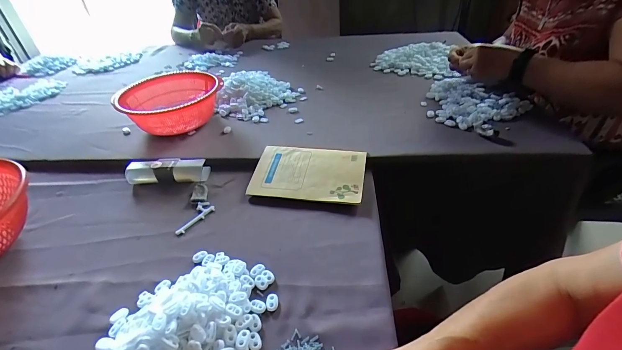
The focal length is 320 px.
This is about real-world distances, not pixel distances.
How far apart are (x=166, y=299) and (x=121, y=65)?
122.7 centimetres

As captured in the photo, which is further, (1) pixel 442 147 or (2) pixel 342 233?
(1) pixel 442 147

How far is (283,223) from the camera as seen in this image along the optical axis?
0.529 m

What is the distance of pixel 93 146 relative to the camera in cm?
76.6

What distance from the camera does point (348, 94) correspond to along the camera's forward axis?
2.796ft

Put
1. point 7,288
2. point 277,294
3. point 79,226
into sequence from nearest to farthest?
point 277,294 < point 7,288 < point 79,226

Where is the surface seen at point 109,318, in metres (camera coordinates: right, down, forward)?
(-0.266, 0.189, 0.417)

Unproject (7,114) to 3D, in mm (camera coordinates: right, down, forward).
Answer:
(-930, -185, 968)

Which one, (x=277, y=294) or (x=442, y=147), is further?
(x=442, y=147)

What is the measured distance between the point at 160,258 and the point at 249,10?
4.756 feet

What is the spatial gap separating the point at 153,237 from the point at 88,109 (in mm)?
655

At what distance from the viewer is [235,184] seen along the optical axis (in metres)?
0.620

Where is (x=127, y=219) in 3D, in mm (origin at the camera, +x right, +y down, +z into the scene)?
(-334, 80, 574)

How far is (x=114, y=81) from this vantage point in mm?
1159

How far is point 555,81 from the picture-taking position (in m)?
0.677

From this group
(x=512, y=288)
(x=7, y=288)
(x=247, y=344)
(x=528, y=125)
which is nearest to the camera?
(x=512, y=288)

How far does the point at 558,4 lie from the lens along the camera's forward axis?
0.732 m

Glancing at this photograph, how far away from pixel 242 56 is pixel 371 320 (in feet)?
3.862

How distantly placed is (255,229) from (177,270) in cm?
13.1

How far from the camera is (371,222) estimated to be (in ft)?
1.689

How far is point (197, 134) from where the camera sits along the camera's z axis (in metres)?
0.752

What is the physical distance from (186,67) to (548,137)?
3.783 feet

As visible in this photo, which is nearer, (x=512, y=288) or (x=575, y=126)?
(x=512, y=288)
